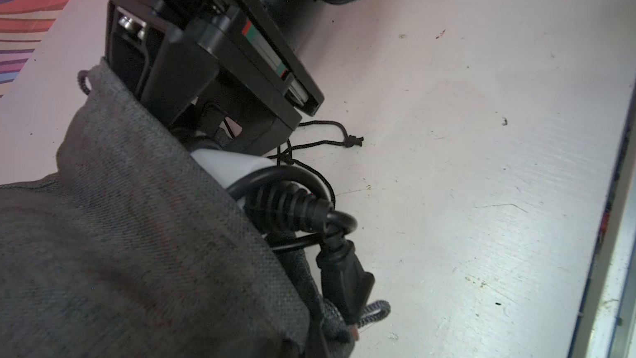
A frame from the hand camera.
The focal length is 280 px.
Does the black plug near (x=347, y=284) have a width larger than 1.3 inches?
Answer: No
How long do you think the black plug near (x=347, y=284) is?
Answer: Approximately 0.03 meters
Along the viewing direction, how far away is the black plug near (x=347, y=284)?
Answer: Approximately 0.10 meters
